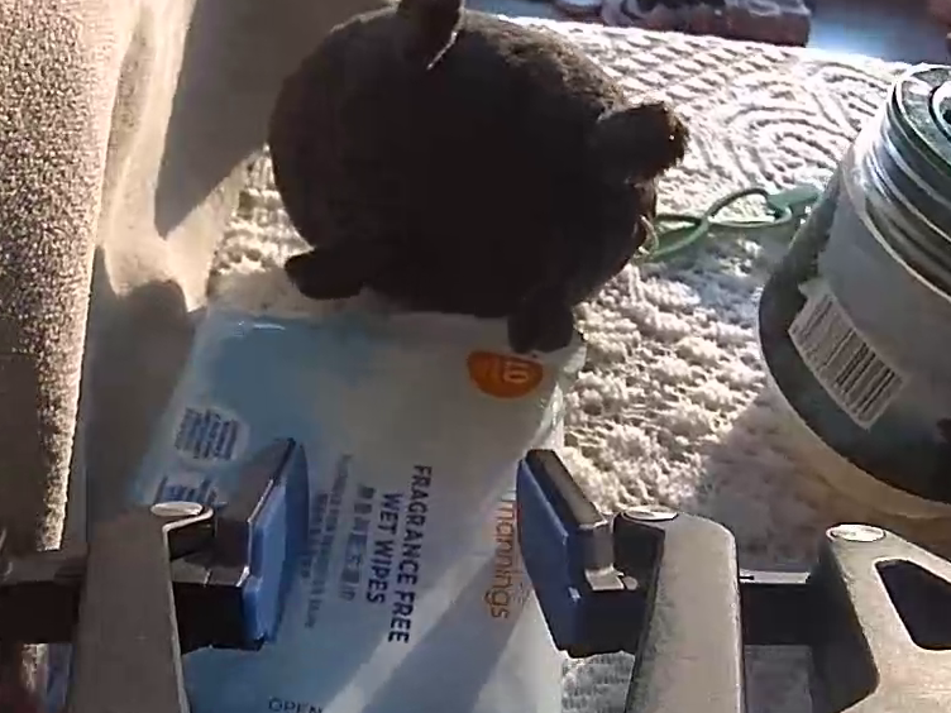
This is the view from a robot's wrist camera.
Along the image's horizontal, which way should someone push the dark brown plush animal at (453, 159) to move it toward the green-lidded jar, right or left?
Right
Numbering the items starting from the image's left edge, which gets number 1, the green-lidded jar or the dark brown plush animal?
The dark brown plush animal
